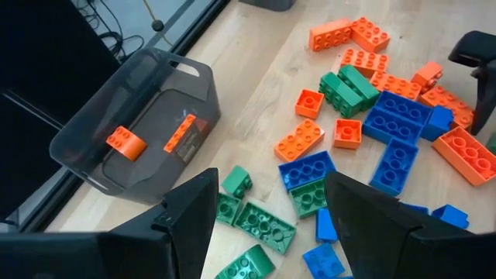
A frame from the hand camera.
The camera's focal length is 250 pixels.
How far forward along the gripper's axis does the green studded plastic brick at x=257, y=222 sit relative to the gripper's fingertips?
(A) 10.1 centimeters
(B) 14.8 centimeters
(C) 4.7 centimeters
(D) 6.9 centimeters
B
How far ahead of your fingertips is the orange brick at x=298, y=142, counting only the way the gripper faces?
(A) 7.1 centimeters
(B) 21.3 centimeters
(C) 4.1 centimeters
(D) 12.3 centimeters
B
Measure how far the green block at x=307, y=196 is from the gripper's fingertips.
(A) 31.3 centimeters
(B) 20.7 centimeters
B
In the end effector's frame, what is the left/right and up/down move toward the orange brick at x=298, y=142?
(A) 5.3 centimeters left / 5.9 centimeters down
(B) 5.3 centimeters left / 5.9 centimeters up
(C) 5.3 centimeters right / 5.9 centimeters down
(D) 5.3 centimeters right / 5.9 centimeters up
C
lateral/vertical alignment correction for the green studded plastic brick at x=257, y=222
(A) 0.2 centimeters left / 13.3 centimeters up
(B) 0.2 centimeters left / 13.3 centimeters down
B
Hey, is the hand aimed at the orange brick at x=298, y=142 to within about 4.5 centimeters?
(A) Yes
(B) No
B
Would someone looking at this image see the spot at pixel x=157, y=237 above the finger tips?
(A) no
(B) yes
A
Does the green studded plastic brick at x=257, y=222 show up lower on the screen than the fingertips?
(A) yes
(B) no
A
